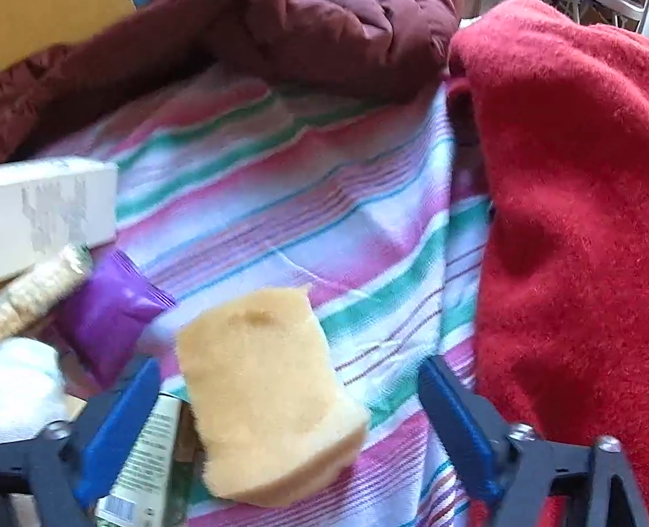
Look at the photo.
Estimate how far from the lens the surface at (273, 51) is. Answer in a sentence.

By my estimate, the surface at (273, 51) is 0.236 m from the camera.

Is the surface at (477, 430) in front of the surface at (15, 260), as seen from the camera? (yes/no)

Yes.

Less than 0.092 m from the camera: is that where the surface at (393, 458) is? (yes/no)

No.

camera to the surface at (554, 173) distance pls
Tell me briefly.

The surface at (554, 173) sits 0.144 m from the camera.

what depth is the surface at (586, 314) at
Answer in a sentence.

The distance from the camera to the surface at (586, 314) is 0.115 m.

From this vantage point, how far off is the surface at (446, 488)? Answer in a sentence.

Seen from the camera, the surface at (446, 488) lies at a depth of 0.122 m.

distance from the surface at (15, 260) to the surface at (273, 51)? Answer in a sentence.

The real-world distance between the surface at (15, 260) and the surface at (273, 51) is approximately 0.231 m.

